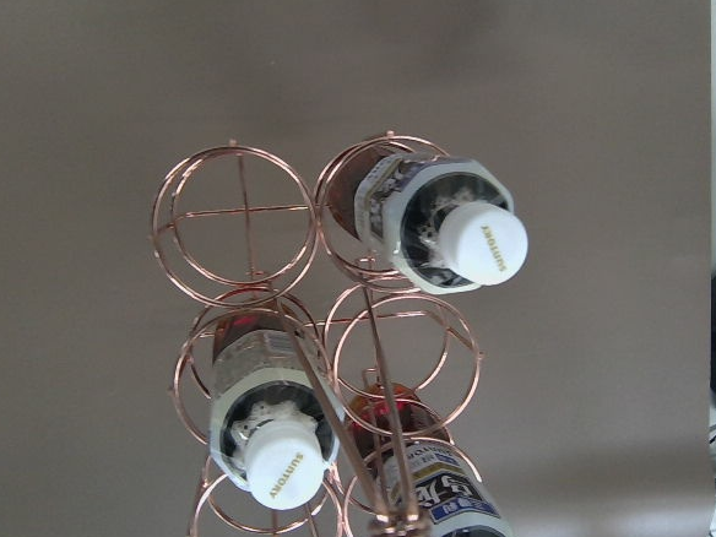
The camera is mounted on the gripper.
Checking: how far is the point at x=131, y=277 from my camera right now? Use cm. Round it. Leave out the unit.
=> 47
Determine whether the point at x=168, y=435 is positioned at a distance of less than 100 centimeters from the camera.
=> yes
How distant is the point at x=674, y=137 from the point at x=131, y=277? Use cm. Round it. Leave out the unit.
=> 47
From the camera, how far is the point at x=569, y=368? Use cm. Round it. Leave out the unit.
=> 50
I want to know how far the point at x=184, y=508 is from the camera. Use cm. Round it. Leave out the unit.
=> 50
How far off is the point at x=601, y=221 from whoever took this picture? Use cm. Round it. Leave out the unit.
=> 48
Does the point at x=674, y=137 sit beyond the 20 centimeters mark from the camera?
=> yes
